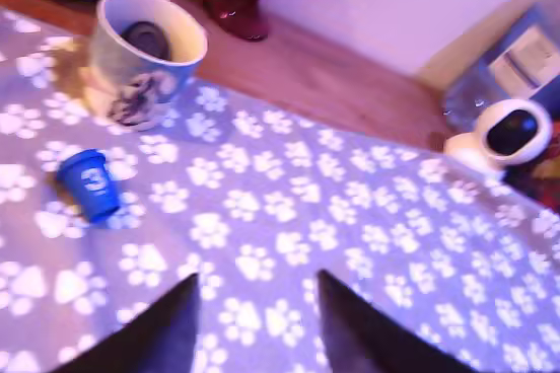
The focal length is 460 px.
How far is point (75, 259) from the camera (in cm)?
29.2
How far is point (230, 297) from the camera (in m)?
0.329
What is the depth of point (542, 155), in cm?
57.1
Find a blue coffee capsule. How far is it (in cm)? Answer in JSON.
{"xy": [88, 183], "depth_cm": 30.0}
